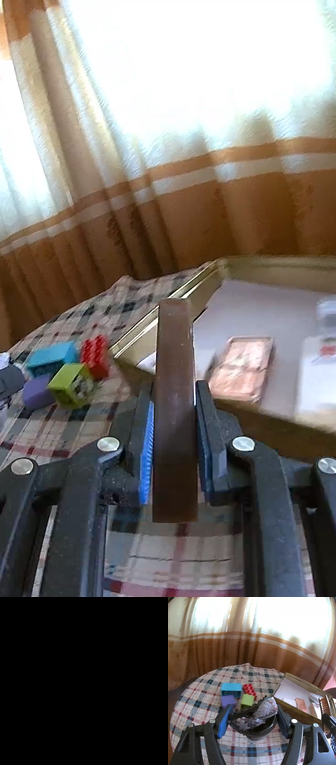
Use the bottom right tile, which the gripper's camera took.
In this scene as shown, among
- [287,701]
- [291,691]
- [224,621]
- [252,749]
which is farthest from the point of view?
[224,621]

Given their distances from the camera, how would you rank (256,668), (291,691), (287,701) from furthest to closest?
(256,668) > (291,691) > (287,701)

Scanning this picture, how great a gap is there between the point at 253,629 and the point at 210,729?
2.080ft

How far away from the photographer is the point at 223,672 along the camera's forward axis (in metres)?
0.343

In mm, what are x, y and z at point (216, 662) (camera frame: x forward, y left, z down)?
(789, 394, -207)

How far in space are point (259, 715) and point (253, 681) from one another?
10.10 inches

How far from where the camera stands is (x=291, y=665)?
53.7cm

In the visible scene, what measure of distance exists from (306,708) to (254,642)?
1.794 ft

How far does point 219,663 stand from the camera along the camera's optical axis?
758 mm

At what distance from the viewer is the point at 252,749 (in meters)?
0.125

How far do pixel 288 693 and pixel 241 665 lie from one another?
0.277 meters

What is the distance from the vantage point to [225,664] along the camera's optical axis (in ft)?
2.453

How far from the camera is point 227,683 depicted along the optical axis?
0.829ft

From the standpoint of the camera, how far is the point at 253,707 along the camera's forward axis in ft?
0.321

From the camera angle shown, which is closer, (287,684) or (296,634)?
(287,684)

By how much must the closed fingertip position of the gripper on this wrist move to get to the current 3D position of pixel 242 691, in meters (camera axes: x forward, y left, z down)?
(0.146, 0.037, -0.004)

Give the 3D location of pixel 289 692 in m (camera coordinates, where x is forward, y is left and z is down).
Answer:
(0.296, -0.154, 0.047)

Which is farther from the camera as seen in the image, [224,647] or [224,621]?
[224,647]

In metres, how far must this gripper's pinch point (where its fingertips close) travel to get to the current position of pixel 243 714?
0.040

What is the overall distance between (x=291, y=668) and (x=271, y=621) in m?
0.384

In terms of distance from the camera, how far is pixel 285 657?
0.536 metres

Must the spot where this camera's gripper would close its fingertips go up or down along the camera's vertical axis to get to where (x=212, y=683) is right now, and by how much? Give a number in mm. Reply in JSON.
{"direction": "up", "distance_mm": 35}

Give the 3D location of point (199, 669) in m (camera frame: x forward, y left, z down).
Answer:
(0.995, 0.800, -0.186)

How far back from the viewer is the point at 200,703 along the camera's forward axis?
0.194 meters

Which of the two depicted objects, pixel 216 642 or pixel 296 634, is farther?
pixel 216 642

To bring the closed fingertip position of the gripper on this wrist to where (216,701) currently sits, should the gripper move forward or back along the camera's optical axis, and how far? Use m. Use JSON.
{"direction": "forward", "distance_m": 0.092}

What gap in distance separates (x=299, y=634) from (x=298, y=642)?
2.56 inches
